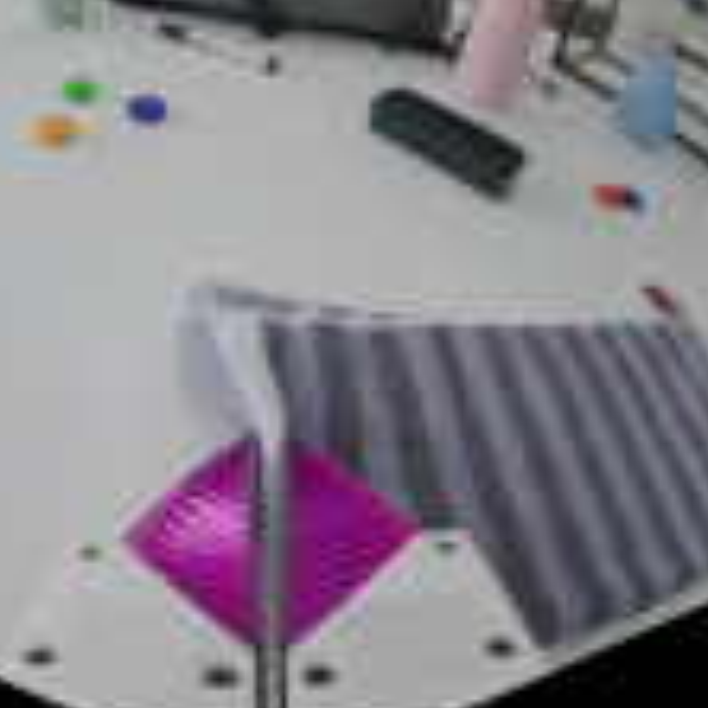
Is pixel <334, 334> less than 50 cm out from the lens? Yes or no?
yes

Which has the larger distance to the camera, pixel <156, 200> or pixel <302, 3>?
pixel <302, 3>

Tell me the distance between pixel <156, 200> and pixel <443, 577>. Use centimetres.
28 cm

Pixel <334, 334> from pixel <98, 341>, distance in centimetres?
11 cm

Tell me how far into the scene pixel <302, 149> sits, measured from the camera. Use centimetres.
39 cm

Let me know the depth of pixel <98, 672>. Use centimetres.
7 cm

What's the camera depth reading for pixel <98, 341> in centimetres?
23 cm

